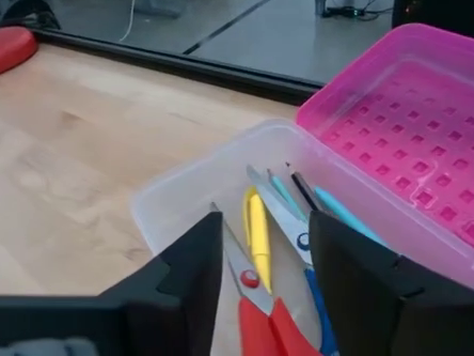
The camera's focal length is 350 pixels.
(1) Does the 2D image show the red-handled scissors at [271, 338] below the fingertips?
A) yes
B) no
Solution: A)
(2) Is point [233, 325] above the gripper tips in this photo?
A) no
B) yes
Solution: A)
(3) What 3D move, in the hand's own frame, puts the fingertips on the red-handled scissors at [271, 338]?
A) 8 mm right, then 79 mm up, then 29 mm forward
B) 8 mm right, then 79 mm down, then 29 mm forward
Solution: B)
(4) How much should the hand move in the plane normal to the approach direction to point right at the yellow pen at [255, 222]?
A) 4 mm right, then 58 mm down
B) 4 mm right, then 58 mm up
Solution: A)
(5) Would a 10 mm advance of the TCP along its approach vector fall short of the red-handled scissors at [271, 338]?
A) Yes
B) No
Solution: A)
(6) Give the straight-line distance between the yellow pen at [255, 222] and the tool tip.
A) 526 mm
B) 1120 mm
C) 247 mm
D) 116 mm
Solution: D)
